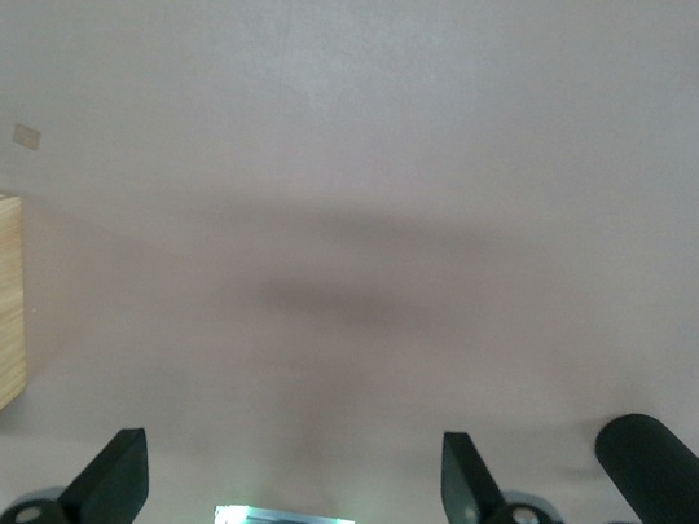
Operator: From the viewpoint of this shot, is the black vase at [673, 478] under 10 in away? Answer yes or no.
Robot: no
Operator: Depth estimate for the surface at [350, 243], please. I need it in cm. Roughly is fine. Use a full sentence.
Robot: Relative to the camera, the surface at [350, 243] sits at a depth of 59 cm.
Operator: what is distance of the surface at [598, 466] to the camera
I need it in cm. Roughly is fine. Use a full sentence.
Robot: From the viewpoint of this photo, the surface at [598, 466] is 68 cm away.
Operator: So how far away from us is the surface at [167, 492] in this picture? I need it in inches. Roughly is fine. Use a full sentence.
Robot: Seen from the camera, the surface at [167, 492] lies at a depth of 27 in.
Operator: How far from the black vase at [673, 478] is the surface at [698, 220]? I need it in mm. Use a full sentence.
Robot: The black vase at [673, 478] lies at a distance from the surface at [698, 220] of about 287 mm.
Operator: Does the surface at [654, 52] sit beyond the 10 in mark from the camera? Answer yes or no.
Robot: yes
